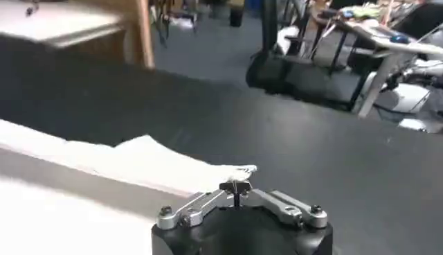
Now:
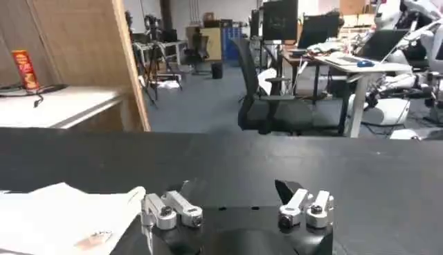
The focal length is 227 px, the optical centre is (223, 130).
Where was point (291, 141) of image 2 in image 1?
[296, 107]
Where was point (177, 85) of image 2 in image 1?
[191, 26]
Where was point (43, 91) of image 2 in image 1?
[40, 0]
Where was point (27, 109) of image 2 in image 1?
[18, 17]
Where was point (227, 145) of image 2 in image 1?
[227, 99]
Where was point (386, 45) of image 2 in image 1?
[429, 23]
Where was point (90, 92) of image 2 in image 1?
[92, 11]
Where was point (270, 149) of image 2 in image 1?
[273, 112]
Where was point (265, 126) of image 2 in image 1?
[273, 87]
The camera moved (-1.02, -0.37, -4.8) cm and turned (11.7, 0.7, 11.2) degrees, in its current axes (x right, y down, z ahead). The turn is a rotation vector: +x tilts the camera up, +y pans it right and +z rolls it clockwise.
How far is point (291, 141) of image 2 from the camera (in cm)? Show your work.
Same point in image 1: (296, 107)
Lens distortion: small
With the camera's turn undone = (296, 107) rotated by (-11.7, -0.7, -11.2) degrees = (291, 140)
Disparity in y = 140 - 141 = -1 px, too small to triangulate
Depth ≈ 54.7 cm
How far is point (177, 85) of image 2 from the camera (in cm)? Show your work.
Same point in image 1: (191, 26)
Lens distortion: small
With the camera's turn undone = (191, 26) rotated by (-11.7, -0.7, -11.2) degrees = (176, 85)
Disparity in x = 176 - 177 = -1 px, too small to triangulate
Depth ≈ 453.1 cm
